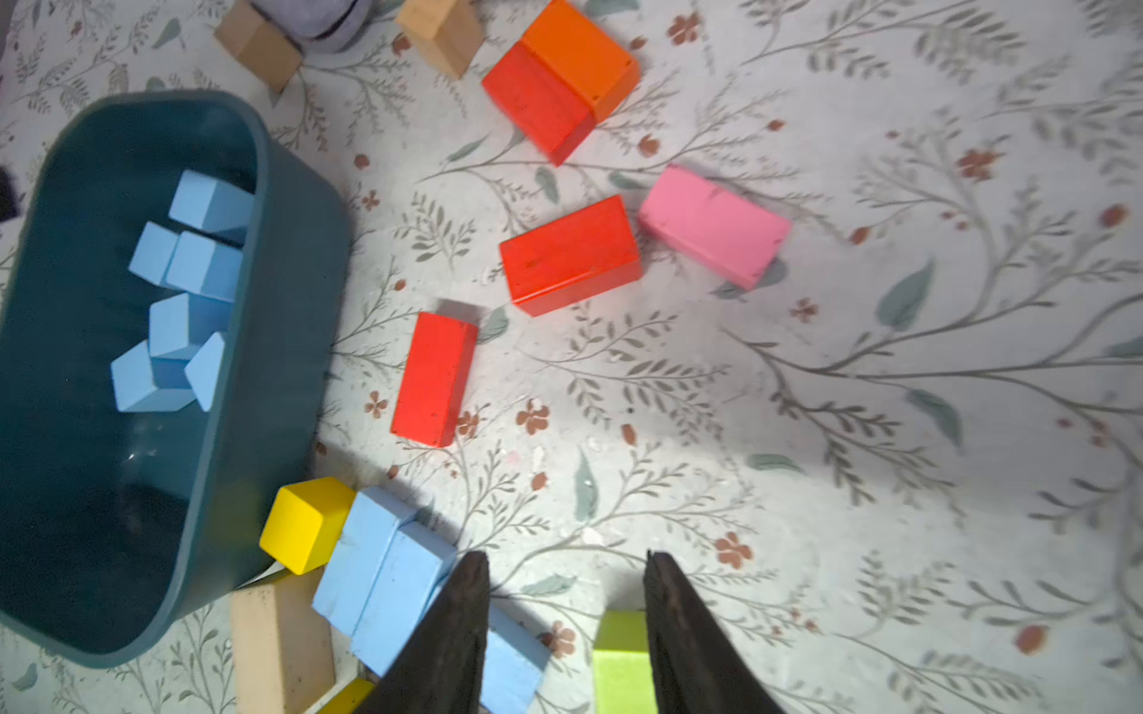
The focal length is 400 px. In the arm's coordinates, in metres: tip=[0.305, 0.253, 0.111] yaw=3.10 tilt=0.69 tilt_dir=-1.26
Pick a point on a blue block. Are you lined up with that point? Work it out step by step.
Blue block: pixel (378, 514)
Spot straight below the gripper: (625, 503)
Error right in the picture ≈ -0.121 m
Error up in the picture ≈ -0.008 m
Picture right, in the arm's axes = (cos(yaw), sin(yaw)) = (cos(3.10), sin(3.10)) = (-0.999, 0.042)
Picture up, in the arm's axes = (-sin(yaw), cos(yaw)) = (-0.042, -0.999)
Move = error right × picture right + error up × picture up = -0.121 × (-0.999, 0.042) + (-0.008) × (-0.042, -0.999) = (0.121, 0.003) m
Target = tip + move = (0.305, 0.253) + (0.121, 0.003) = (0.426, 0.256) m
Distance to move = √(0.121² + 0.003²) = 0.121 m
Lined up (within 0.02 m)? 0.121 ≥ 0.02, so no
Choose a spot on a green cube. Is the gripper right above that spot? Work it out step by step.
Green cube: pixel (621, 660)
Spot straight below the gripper: (625, 503)
Error right in the picture ≈ 0.001 m
Error up in the picture ≈ -0.049 m
Picture right, in the arm's axes = (cos(yaw), sin(yaw)) = (cos(3.10), sin(3.10)) = (-0.999, 0.042)
Picture up, in the arm's axes = (-sin(yaw), cos(yaw)) = (-0.042, -0.999)
Move = error right × picture right + error up × picture up = 0.001 × (-0.999, 0.042) + (-0.049) × (-0.042, -0.999) = (0.001, 0.049) m
Target = tip + move = (0.305, 0.253) + (0.001, 0.049) = (0.306, 0.302) m
Distance to move = √(0.001² + 0.049²) = 0.049 m
Lined up (within 0.02 m)? 0.049 ≥ 0.02, so no
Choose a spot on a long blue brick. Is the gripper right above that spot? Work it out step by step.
Long blue brick: pixel (418, 559)
Spot straight below the gripper: (625, 503)
Error right in the picture ≈ -0.098 m
Error up in the picture ≈ -0.026 m
Picture right, in the arm's axes = (cos(yaw), sin(yaw)) = (cos(3.10), sin(3.10)) = (-0.999, 0.042)
Picture up, in the arm's axes = (-sin(yaw), cos(yaw)) = (-0.042, -0.999)
Move = error right × picture right + error up × picture up = -0.098 × (-0.999, 0.042) + (-0.026) × (-0.042, -0.999) = (0.099, 0.022) m
Target = tip + move = (0.305, 0.253) + (0.099, 0.022) = (0.404, 0.275) m
Distance to move = √(0.099² + 0.022²) = 0.101 m
Lined up (within 0.02 m)? 0.101 ≥ 0.02, so no
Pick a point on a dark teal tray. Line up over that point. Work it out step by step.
Dark teal tray: pixel (137, 499)
Spot straight below the gripper: (625, 503)
Error right in the picture ≈ -0.308 m
Error up in the picture ≈ -0.012 m
Picture right, in the arm's axes = (cos(yaw), sin(yaw)) = (cos(3.10), sin(3.10)) = (-0.999, 0.042)
Picture up, in the arm's axes = (-sin(yaw), cos(yaw)) = (-0.042, -0.999)
Move = error right × picture right + error up × picture up = -0.308 × (-0.999, 0.042) + (-0.012) × (-0.042, -0.999) = (0.308, -0.001) m
Target = tip + move = (0.305, 0.253) + (0.308, -0.001) = (0.613, 0.252) m
Distance to move = √(0.308² + (-0.001)²) = 0.308 m
Lined up to begin with (within 0.02 m)? 0.308 ≥ 0.02, so no
